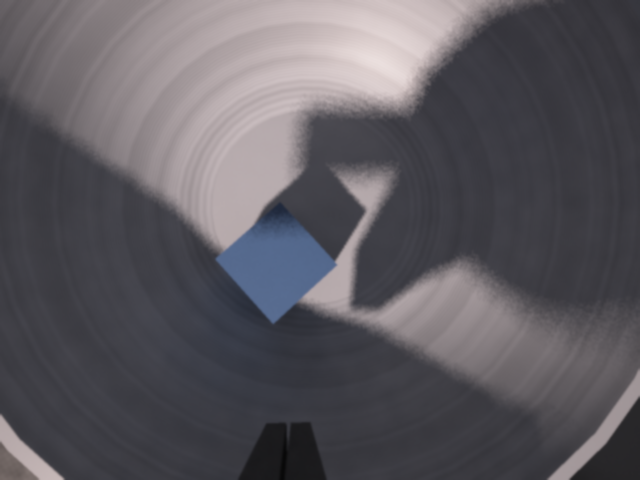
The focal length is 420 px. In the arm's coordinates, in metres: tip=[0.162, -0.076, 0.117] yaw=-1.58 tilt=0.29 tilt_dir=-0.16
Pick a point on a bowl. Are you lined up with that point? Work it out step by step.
Bowl: pixel (388, 169)
Going straight down, the gripper lands at: (292, 409)
Error right in the picture ≈ 0.035 m
Error up in the picture ≈ 0.078 m
Picture right, in the arm's axes = (cos(yaw), sin(yaw)) = (cos(-1.58), sin(-1.58)) = (-0.009, -1.000)
Picture up, in the arm's axes = (-sin(yaw), cos(yaw)) = (1.000, -0.009)
Move = error right · picture right + error up · picture up = 0.035 · (-0.009, -1.000) + 0.078 · (1.000, -0.009) = (0.078, -0.036) m
Goal = tip + move = (0.162, -0.076) + (0.078, -0.036) = (0.240, -0.112) m
Length of the move = √(0.078² + (-0.036)²) = 0.086 m
Lined up (within 0.02 m)? 0.086 ≥ 0.02, so no
